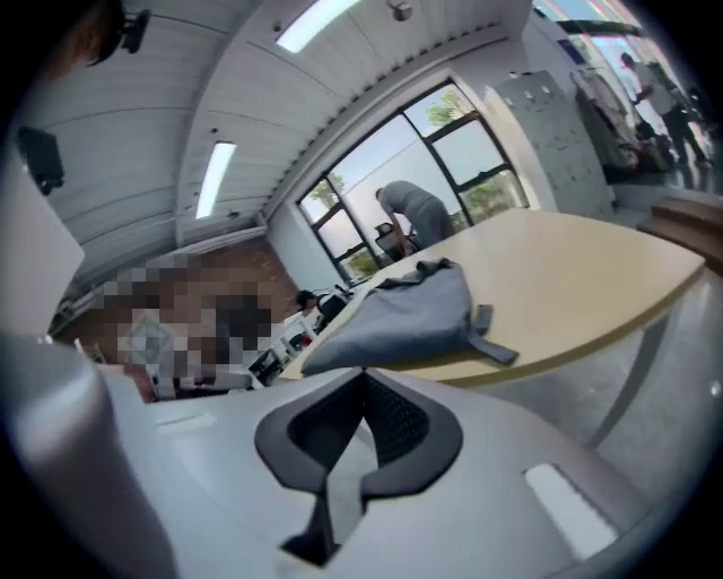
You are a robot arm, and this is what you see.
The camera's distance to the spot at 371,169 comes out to 2.4 meters.
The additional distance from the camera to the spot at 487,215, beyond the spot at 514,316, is 1.8 meters.
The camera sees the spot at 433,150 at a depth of 1.9 meters.
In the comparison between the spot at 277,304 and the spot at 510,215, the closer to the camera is the spot at 510,215.
